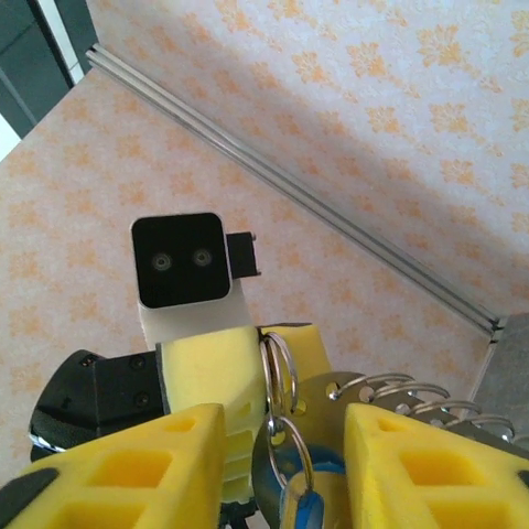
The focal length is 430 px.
> What left-right shift would put the TCP in line with the key at (301,504)?
Right: 0.3 centimetres.
